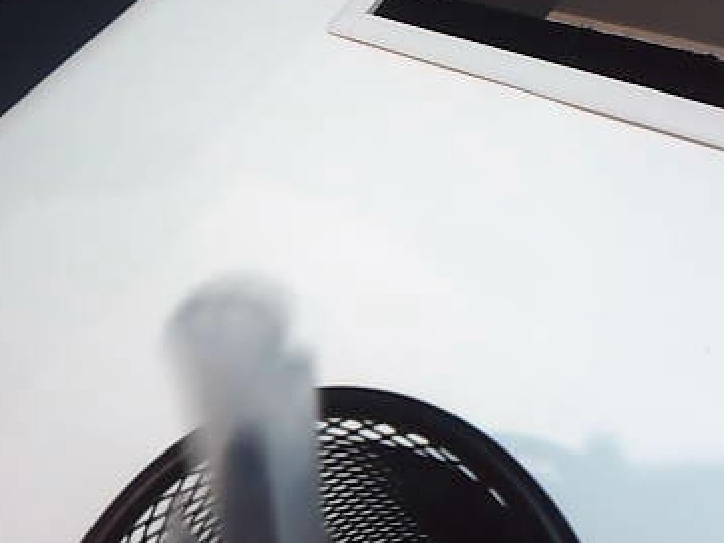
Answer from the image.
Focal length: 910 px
1. Is the distance from the camera to the surface at (31, 47) smaller than the distance from the camera to the surface at (610, 41)? Write 1 for yes and 0 for no.
0
2. Is the distance from the camera to the surface at (41, 411) smaller than the distance from the camera to the surface at (409, 365)? Write 1 for yes and 0 for no.
0
3. Is the distance from the camera to the surface at (290, 107) smaller than the distance from the camera to the surface at (558, 198)? Write 1 for yes and 0 for no.
0
